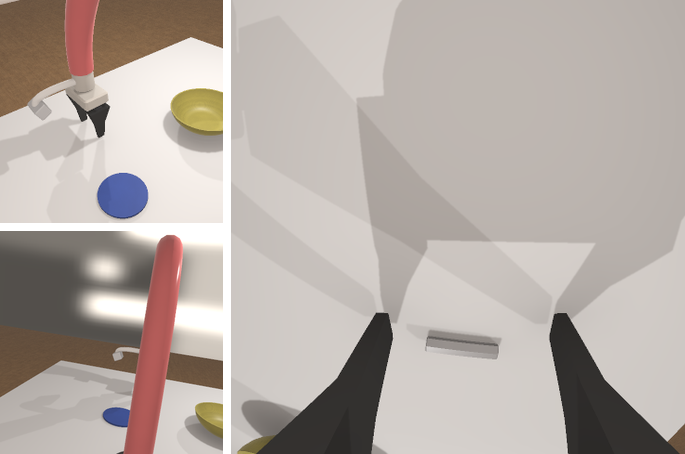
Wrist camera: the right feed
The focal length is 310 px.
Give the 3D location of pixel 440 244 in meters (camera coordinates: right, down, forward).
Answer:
(-0.006, 0.006, 0.110)

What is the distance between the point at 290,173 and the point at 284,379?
0.144m

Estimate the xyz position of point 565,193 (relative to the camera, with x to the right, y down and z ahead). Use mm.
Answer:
(36, -11, 99)

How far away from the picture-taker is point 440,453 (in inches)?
7.65

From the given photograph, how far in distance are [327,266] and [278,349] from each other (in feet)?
0.263

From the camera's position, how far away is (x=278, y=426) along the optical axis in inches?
8.14

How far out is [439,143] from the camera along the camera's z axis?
0.094 metres

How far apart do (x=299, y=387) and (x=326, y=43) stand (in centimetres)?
19.3

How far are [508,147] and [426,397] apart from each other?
5.45 inches

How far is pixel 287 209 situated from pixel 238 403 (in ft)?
0.759

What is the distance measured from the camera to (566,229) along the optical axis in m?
0.105

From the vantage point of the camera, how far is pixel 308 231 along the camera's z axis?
111 mm

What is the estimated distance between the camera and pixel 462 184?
10.0 cm

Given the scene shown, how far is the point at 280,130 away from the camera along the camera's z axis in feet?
0.309

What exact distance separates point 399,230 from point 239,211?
7.3 centimetres

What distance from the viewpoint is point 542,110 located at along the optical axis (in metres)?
0.087

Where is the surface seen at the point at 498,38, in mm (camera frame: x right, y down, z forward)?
(12, -55, 79)

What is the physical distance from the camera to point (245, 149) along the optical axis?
97mm
